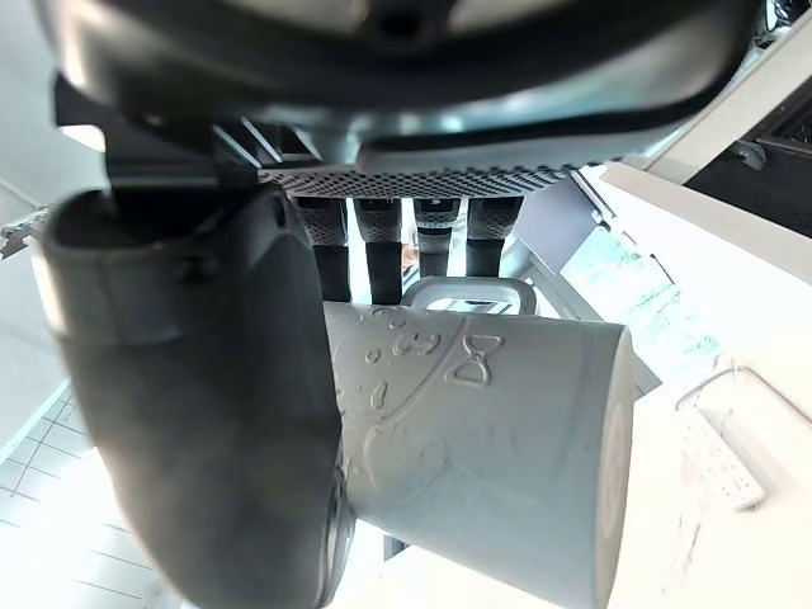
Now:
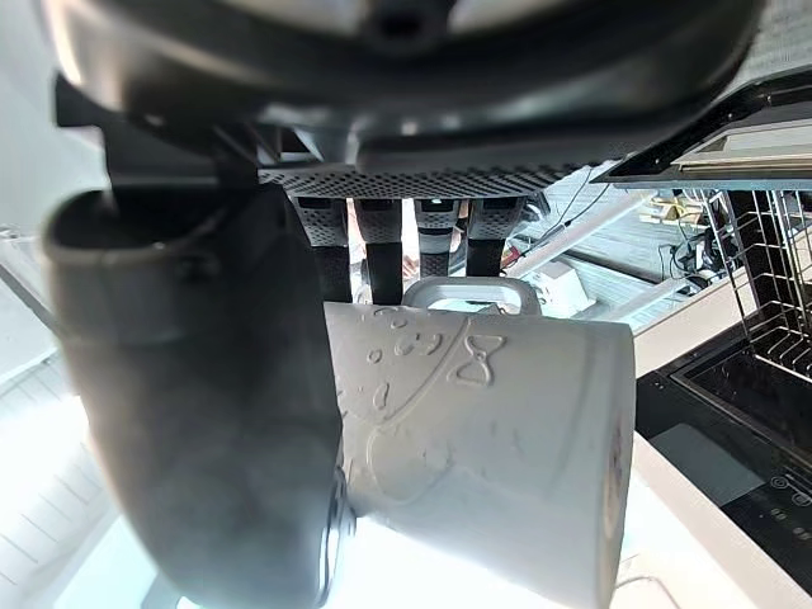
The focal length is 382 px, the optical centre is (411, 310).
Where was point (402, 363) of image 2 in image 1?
moved
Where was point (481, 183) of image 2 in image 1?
on the gripper
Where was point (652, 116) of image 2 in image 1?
on the gripper
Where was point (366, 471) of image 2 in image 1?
moved
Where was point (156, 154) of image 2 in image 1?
on the gripper
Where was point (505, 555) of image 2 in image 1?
moved
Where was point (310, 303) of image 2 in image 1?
on the gripper
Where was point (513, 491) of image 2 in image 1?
moved
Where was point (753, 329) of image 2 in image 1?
out of view
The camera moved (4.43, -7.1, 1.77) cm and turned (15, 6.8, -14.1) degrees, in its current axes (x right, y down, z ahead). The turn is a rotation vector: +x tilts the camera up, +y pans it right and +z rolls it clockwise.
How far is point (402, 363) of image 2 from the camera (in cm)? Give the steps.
Match in image 1: it moved, so can't triangulate
Depth by eye ≈ 8.8 cm
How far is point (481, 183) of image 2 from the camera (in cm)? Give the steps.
Match in image 1: it moves with the camera, so can't triangulate
Depth by eye ≈ 8.1 cm
